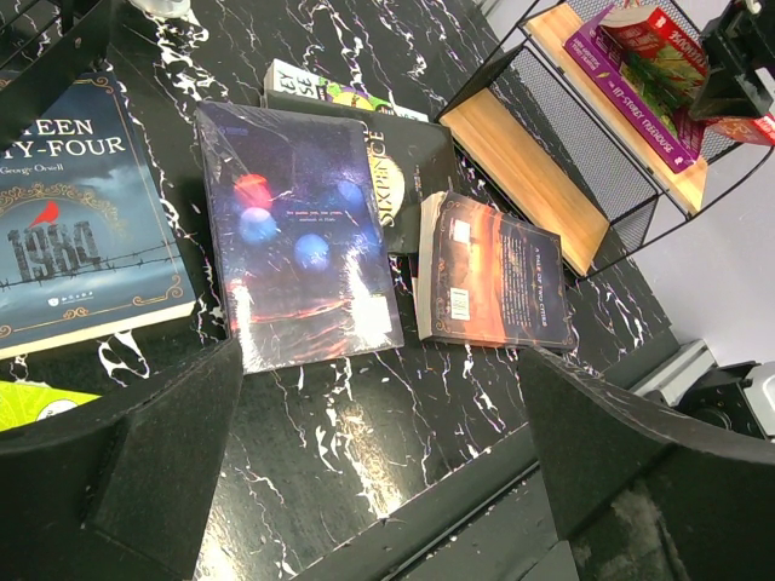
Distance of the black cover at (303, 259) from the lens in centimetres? 38.2 cm
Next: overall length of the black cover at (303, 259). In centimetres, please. 21.3 cm
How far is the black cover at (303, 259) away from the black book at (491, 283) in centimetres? 21.4 cm
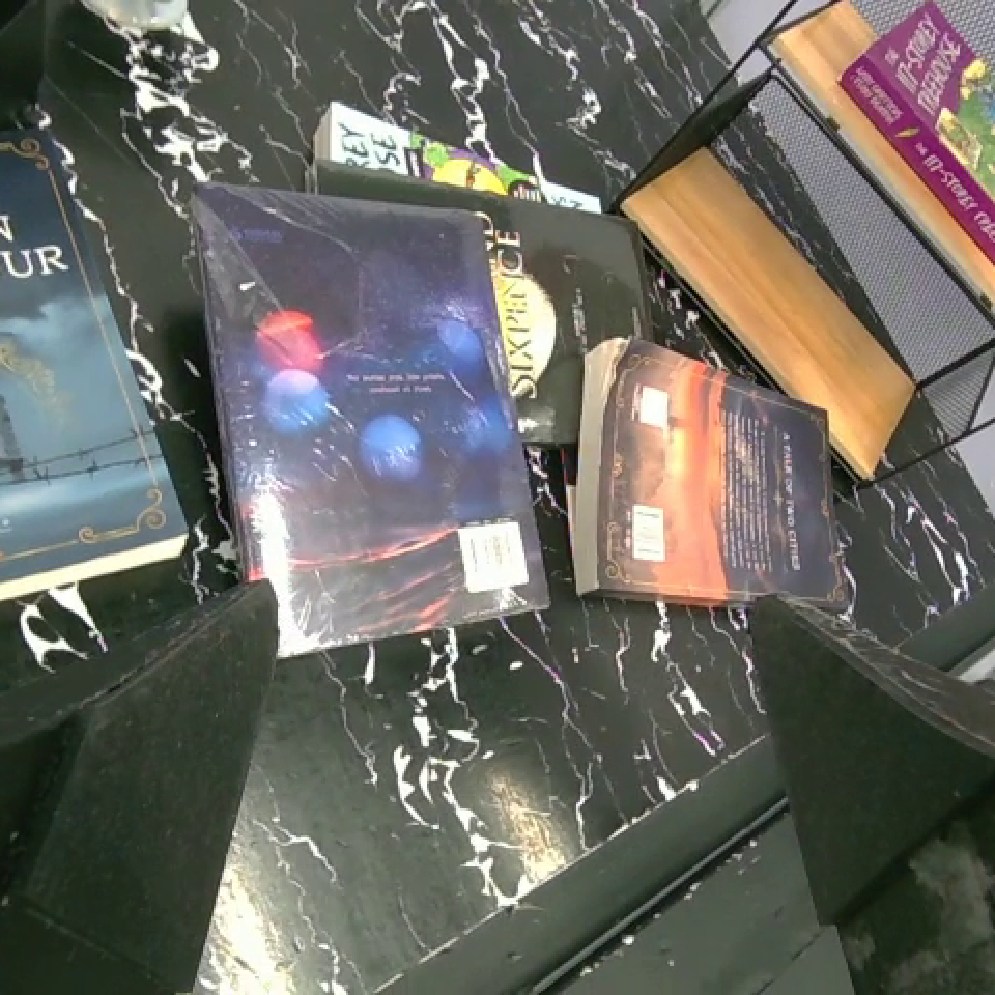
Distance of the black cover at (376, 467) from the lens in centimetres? 37.9 cm
